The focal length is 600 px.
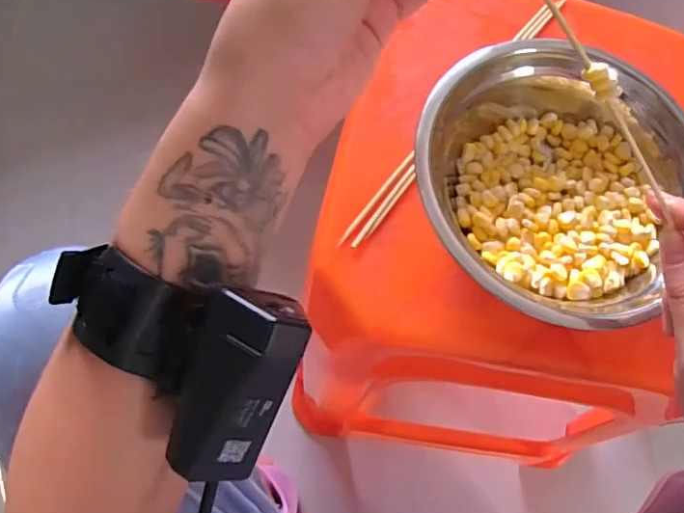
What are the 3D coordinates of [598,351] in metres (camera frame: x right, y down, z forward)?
(0.147, 0.052, 0.315)

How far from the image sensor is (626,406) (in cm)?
37.1

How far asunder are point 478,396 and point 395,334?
477mm

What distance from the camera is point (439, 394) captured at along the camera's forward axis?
765 mm

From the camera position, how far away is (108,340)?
0.198 m

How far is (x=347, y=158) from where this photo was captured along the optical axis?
365 mm

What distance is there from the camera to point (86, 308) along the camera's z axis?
8.12 inches

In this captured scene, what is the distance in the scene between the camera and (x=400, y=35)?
0.390 metres

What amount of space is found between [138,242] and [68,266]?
0.032 meters

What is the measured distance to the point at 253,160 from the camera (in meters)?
0.209

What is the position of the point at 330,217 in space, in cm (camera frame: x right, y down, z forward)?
(-0.7, -2.3, 35.3)

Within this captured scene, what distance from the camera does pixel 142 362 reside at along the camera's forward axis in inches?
8.07

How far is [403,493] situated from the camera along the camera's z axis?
73.5 cm

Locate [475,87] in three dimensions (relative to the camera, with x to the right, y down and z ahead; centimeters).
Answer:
(6.8, -9.4, 31.0)
